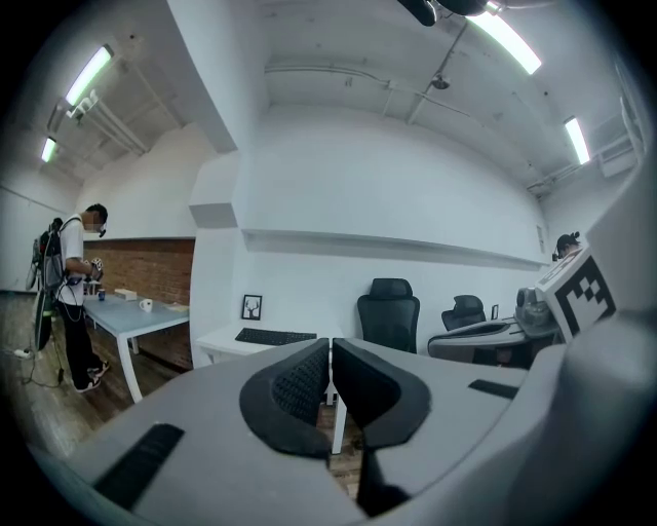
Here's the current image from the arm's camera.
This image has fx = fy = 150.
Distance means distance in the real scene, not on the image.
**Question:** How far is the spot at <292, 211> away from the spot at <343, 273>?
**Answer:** As the crow flies, the spot at <292, 211> to the spot at <343, 273> is 0.66 metres.

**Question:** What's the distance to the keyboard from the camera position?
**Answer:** Seen from the camera, the keyboard lies at a depth of 0.78 metres.

